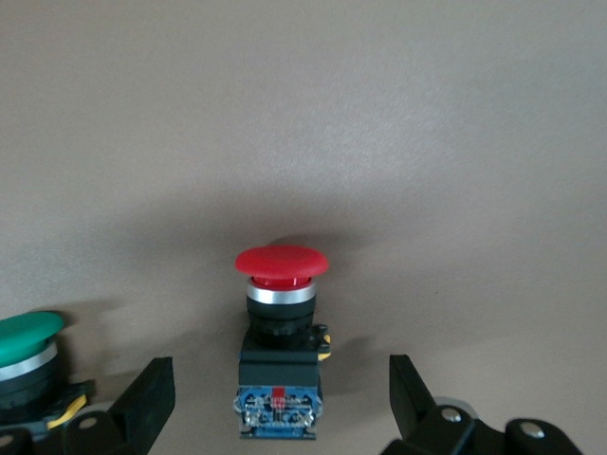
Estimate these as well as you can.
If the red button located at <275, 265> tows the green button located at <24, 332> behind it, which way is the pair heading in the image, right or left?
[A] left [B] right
[B] right
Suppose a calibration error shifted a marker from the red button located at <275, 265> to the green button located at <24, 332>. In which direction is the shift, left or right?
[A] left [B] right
[A] left
